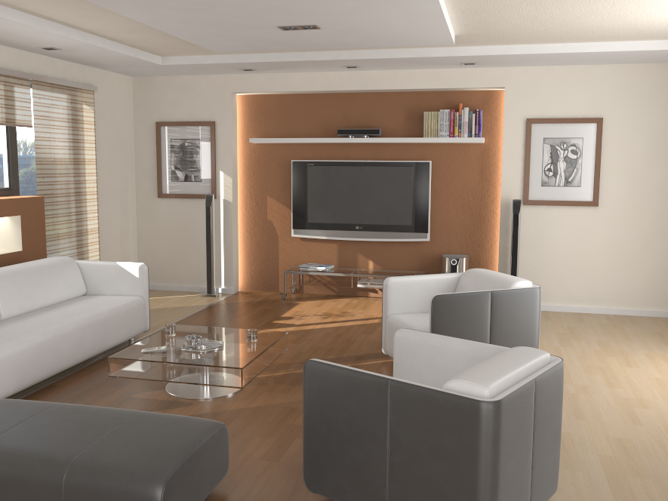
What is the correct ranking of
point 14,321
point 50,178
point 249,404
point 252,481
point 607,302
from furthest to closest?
1. point 607,302
2. point 50,178
3. point 14,321
4. point 249,404
5. point 252,481

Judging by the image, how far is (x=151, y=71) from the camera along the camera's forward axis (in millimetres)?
7330

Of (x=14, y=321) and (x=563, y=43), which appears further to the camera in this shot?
(x=563, y=43)

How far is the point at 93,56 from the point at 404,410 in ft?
16.8

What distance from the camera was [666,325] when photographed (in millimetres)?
6395

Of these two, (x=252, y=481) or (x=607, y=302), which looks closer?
(x=252, y=481)

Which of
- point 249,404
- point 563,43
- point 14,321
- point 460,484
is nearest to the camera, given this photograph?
point 460,484

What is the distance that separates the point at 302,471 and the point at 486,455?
1180 millimetres

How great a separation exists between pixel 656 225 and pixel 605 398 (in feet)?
9.76

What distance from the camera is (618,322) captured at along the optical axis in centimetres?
651

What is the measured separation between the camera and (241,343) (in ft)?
14.9

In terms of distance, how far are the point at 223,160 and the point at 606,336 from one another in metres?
4.45

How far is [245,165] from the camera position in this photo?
7.88 metres

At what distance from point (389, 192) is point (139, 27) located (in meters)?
3.21

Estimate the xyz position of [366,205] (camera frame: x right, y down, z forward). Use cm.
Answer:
(36, -50, 751)

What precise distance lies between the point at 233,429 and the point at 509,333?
2024 mm

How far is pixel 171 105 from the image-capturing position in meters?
7.74

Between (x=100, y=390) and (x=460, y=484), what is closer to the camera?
(x=460, y=484)

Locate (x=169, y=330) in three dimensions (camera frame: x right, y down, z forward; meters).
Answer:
(-1.16, 0.56, 4.71)

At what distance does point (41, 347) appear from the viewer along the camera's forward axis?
14.5ft

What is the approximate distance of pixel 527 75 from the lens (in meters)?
6.79

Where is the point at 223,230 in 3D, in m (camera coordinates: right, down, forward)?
(-1.28, -0.23, 7.77)

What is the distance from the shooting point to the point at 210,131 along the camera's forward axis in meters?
7.66
